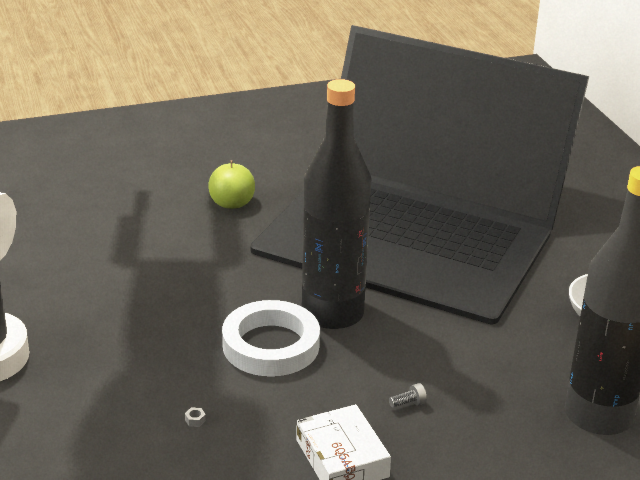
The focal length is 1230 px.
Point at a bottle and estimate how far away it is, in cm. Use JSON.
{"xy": [336, 218], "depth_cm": 138.1}
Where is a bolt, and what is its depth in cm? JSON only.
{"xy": [411, 396], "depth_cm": 134.4}
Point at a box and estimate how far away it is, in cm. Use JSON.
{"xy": [343, 446], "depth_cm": 125.4}
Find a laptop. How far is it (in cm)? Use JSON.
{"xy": [450, 170], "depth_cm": 168.3}
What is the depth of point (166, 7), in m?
4.525
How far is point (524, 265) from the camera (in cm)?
156.6
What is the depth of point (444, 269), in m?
1.554
